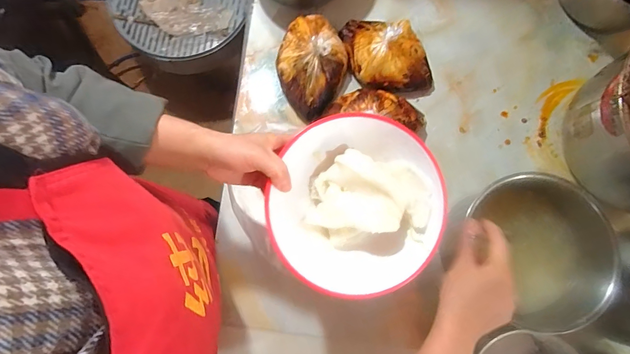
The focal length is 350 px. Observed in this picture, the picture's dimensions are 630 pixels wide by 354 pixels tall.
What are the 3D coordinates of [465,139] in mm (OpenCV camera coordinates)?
(264, -66, 610)

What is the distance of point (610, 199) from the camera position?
0.52 metres

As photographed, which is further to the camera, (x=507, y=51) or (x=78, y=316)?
(x=507, y=51)

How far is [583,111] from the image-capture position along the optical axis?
53.0 centimetres

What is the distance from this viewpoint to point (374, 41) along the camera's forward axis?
578mm

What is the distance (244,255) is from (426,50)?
48.2cm

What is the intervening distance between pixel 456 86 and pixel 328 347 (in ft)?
1.62

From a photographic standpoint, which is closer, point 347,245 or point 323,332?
point 347,245

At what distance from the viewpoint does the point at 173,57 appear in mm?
1072

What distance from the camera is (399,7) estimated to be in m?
0.66

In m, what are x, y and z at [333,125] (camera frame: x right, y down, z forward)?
(0.020, -0.058, 0.391)

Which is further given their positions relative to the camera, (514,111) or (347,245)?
(514,111)

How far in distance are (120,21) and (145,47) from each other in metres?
0.11

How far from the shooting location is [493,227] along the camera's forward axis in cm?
42.0

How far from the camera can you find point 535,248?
20.36 inches

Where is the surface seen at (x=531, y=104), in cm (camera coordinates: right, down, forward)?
(38.4, -12.9, 61.7)

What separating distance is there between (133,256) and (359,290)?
0.771ft

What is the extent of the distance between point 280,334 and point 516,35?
67.0cm

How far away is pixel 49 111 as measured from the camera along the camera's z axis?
228 millimetres

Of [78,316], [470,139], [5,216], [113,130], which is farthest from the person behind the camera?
[470,139]

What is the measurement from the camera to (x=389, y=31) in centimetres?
56.1

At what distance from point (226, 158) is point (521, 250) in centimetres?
45.6

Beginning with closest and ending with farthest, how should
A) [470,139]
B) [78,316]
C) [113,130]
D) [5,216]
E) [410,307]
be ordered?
[5,216], [78,316], [113,130], [410,307], [470,139]
